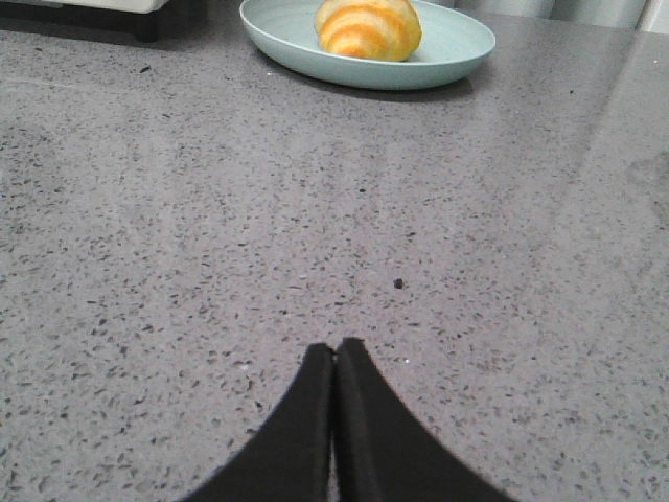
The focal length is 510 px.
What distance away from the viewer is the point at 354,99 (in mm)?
347

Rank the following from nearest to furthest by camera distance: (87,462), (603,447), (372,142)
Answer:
(87,462)
(603,447)
(372,142)

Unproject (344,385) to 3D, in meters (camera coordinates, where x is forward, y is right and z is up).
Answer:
(0.092, 0.001, -0.026)

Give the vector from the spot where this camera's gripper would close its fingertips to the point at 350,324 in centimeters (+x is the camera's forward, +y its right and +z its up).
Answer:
(6.7, 0.4, 0.1)

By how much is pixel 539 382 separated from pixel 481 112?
227mm

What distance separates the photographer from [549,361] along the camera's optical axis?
0.182 m

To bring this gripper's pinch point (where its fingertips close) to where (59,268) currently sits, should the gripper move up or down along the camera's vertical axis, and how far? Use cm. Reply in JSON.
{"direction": "up", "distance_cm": 2.1}

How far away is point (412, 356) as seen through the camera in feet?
0.579

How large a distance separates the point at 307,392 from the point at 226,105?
0.262 metres

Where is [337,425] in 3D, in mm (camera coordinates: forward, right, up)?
(93, 0, -33)

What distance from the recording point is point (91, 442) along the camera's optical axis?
0.459 feet

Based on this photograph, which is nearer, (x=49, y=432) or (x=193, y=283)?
(x=49, y=432)

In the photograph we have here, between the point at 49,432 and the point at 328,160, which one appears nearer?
the point at 49,432

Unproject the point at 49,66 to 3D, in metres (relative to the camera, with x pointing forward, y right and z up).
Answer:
(0.332, -0.186, 0.112)

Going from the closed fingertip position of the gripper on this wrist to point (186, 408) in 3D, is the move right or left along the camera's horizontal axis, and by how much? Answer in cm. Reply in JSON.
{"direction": "left", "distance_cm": 4.5}

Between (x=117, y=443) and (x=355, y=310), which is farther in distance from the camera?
(x=355, y=310)

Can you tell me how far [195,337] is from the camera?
172mm

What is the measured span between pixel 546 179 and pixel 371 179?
0.331ft

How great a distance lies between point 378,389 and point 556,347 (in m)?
0.122

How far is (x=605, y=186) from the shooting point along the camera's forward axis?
11.35 inches

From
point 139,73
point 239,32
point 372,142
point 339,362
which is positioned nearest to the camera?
point 339,362

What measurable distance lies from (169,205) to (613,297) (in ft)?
0.633

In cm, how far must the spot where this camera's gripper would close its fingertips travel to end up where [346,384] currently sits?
2.6

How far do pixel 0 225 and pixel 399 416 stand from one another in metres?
0.193

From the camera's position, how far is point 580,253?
23.5 cm

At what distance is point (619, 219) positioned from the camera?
262 mm

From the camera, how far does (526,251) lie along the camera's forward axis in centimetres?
23.2
